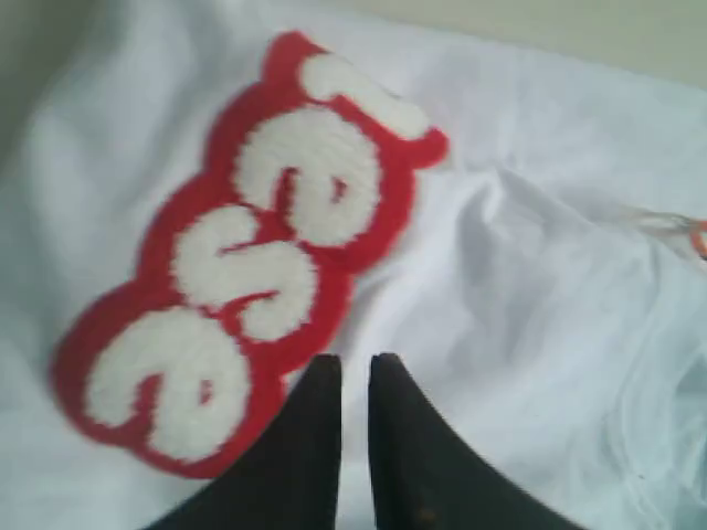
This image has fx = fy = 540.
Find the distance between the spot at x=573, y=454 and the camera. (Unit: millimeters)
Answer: ~219 millimeters
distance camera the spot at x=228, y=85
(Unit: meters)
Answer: ~0.20 meters
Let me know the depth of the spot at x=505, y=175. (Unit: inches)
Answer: ~9 inches
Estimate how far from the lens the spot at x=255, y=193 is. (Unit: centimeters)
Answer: ~20 centimeters
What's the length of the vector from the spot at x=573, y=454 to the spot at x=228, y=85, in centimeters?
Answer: ~20 centimeters
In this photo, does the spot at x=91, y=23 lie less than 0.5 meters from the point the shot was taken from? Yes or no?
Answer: Yes
